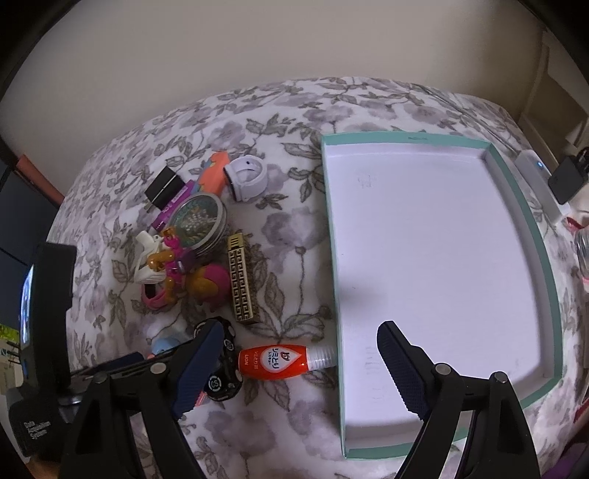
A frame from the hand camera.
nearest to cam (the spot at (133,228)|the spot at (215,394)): spot at (215,394)
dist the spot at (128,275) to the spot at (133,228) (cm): 8
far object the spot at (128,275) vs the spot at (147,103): spot at (147,103)
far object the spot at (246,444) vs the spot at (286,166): spot at (286,166)
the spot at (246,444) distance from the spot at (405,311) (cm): 18
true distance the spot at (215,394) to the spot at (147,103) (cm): 68
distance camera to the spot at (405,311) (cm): 17
